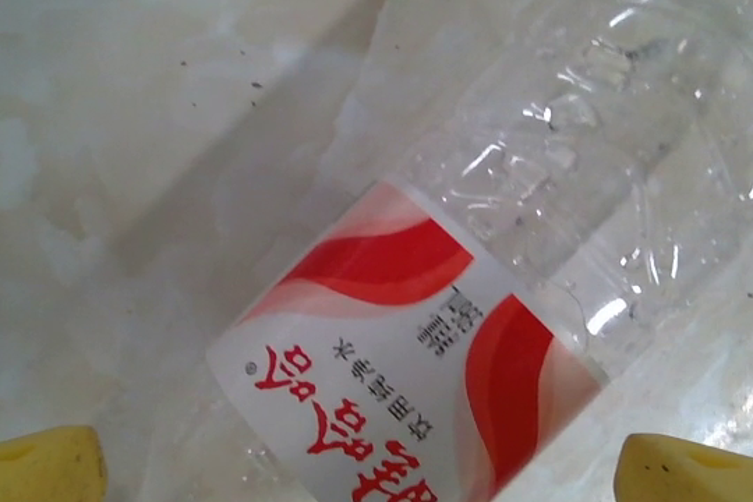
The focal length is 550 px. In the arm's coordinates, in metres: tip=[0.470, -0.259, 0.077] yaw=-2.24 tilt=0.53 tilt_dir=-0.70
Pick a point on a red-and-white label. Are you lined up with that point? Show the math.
Red-and-white label: at (407, 435)
Where the gripper would land: (360, 458)
Error right in the picture ≈ 0.007 m
Error up in the picture ≈ 0.006 m
Picture right, in the arm's axes = (cos(yaw), sin(yaw)) = (cos(-2.24), sin(-2.24)) = (-0.620, -0.784)
Picture up, in the arm's axes = (-sin(yaw), cos(yaw)) = (0.784, -0.620)
Move = error right × picture right + error up × picture up = 0.007 × (-0.620, -0.784) + 0.006 × (0.784, -0.620) = (0.000, -0.009) m
Goal = tip + move = (0.470, -0.259) + (0.000, -0.009) = (0.470, -0.268) m
Distance to move = √(0.000² + (-0.009)²) = 0.009 m
Lined up (within 0.02 m)? 0.009 < 0.02, so yes
